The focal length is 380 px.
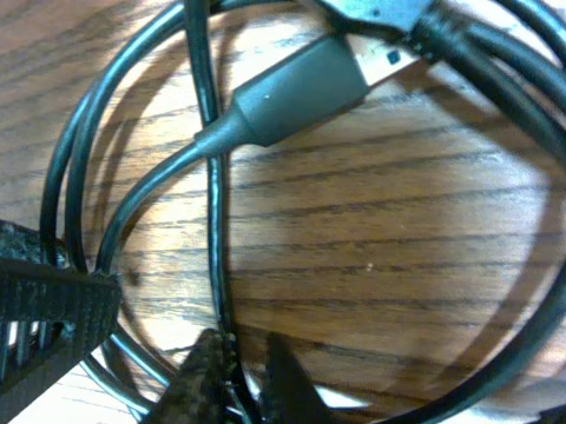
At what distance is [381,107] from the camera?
0.276 feet

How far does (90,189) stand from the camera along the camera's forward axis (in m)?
0.10

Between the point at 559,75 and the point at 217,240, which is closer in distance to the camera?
the point at 559,75

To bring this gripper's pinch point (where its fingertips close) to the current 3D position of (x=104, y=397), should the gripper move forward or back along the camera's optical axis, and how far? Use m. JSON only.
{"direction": "forward", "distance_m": 0.021}

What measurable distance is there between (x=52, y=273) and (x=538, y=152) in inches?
3.96

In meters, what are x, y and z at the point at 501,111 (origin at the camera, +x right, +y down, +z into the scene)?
(0.043, -0.020, 0.078)

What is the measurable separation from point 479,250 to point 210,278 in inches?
2.45

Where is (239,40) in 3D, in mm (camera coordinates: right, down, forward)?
(-10, -40, 89)

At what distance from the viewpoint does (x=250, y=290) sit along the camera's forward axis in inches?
3.86

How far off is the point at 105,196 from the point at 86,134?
19 millimetres

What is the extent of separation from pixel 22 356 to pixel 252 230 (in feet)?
0.19

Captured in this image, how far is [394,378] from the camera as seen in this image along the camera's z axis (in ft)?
0.30

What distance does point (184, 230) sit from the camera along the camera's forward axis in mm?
100

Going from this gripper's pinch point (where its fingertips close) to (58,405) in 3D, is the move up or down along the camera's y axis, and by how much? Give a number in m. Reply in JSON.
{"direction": "down", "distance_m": 0.030}

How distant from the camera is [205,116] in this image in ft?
0.30

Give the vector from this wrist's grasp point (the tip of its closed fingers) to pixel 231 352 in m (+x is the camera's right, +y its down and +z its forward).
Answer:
(-0.005, 0.002, 0.004)

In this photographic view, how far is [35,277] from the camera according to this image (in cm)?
7.0

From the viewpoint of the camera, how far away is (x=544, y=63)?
7.0cm

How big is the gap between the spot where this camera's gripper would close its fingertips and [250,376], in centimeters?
1.2

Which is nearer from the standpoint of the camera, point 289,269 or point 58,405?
point 289,269

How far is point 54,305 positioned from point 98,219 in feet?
0.12

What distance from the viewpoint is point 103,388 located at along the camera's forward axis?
0.11m

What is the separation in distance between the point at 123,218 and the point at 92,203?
0.01 meters

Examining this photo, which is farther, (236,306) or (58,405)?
(58,405)

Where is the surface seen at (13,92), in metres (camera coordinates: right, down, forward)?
(-0.080, -0.036, 0.106)

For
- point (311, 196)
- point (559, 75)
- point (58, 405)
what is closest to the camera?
point (559, 75)

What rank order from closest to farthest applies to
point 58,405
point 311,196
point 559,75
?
1. point 559,75
2. point 311,196
3. point 58,405
